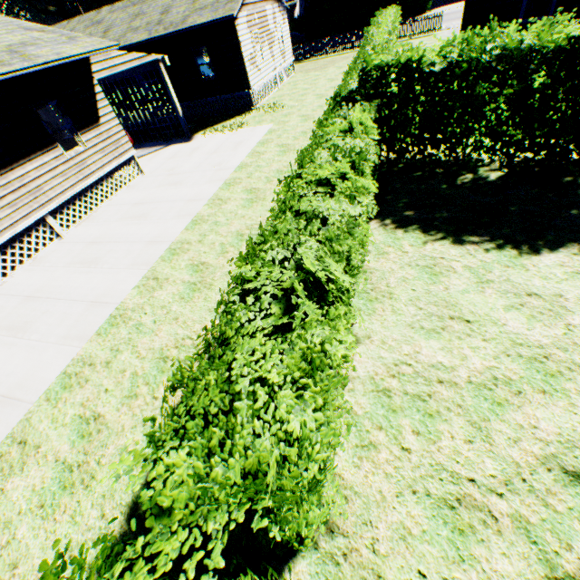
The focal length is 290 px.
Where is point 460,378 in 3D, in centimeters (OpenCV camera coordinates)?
(247, 128, 419)

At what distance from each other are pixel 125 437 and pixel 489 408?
5.35 meters

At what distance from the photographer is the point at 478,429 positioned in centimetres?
370

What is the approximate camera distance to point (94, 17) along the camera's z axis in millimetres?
20594

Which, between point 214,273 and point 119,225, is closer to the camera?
point 214,273

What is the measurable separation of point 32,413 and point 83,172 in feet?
30.4

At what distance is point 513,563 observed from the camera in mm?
2844

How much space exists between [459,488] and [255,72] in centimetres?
2197

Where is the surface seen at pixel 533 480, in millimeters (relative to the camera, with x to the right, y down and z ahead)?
(2724, 2135, 3246)

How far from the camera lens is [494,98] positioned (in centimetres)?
649

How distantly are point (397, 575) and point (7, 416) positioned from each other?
22.1 ft

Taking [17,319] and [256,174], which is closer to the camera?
[17,319]

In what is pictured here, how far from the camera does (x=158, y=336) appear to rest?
600 cm

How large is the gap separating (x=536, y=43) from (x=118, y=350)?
10393 millimetres

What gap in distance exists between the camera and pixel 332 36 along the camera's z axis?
3912 cm

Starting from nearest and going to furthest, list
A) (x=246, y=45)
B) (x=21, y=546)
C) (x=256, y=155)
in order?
(x=21, y=546) < (x=256, y=155) < (x=246, y=45)

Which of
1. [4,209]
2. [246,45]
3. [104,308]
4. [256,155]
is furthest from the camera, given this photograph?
[246,45]

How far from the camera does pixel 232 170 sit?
1178cm

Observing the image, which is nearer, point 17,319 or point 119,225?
point 17,319

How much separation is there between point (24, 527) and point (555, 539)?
6.40 meters

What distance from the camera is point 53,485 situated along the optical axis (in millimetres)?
4281

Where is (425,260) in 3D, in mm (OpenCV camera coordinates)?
(2807, -610, 6008)

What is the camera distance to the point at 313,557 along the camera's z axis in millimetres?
3162
